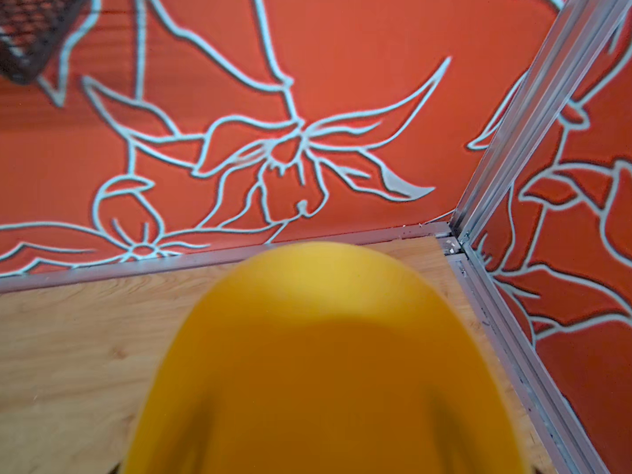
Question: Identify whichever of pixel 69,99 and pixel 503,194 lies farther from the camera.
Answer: Pixel 503,194

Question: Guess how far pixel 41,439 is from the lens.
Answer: 10.5 inches

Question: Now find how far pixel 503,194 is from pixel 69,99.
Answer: 19.1 inches

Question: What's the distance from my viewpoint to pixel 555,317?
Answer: 13.4 inches

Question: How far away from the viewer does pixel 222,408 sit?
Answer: 4.1 inches

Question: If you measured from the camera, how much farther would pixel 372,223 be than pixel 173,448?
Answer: 14.5 inches

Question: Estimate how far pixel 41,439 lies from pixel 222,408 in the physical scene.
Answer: 11.2 inches

